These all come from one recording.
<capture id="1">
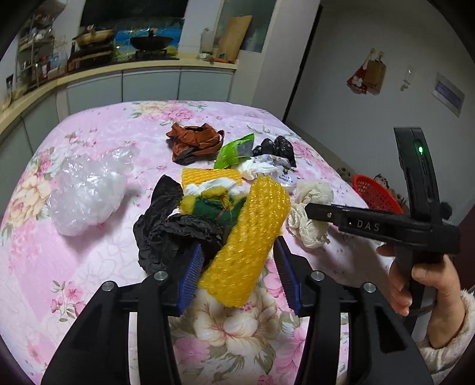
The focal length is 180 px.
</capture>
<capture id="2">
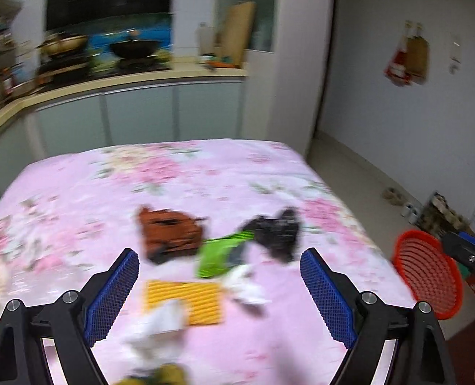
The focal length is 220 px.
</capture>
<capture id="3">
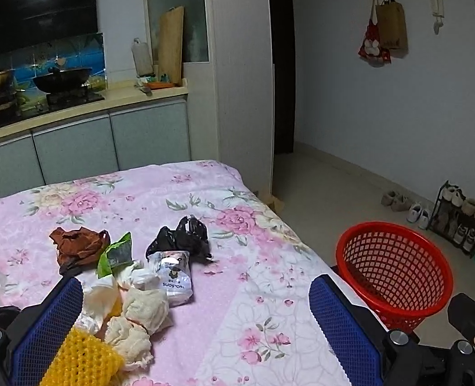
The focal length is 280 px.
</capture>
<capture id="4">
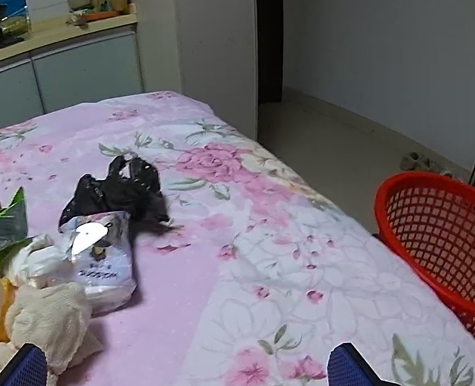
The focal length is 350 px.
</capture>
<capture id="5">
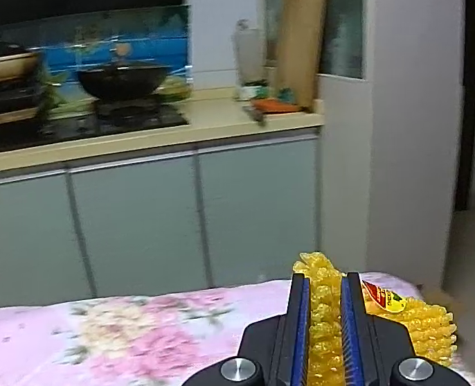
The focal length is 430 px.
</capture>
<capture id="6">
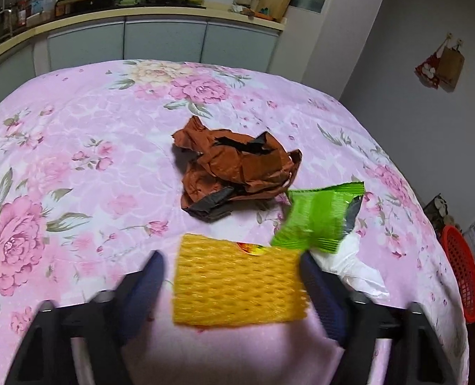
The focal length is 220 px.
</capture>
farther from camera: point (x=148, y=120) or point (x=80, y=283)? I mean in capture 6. Point (x=148, y=120).
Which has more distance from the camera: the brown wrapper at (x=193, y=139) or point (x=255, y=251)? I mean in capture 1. The brown wrapper at (x=193, y=139).
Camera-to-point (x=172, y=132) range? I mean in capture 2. About 113.4 cm.
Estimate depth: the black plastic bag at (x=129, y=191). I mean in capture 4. About 22.5 cm.
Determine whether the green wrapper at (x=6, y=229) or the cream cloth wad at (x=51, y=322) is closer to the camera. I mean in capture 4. The cream cloth wad.
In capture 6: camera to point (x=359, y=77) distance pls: About 182.7 cm.
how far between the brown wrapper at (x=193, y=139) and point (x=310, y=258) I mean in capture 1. About 22.4 cm.
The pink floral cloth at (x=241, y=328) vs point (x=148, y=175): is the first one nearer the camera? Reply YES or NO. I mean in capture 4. YES.
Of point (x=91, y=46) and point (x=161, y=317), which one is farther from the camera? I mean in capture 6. Point (x=91, y=46).
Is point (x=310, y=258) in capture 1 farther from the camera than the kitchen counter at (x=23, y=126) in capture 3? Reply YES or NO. NO.
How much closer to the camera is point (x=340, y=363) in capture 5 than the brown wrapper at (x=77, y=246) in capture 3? 19.0 cm.
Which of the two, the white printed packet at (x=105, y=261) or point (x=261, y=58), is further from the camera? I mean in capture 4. Point (x=261, y=58).
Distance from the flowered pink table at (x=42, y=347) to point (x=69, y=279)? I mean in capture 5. About 77.8 cm.
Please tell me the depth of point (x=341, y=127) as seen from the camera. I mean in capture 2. About 219.3 cm.
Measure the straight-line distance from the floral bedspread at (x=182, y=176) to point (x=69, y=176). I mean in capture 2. About 22.2 cm.
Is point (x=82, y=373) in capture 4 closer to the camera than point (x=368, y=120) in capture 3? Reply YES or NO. YES.
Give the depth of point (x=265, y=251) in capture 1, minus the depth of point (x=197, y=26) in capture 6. -63.1 cm.
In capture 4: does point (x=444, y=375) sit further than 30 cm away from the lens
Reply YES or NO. NO.
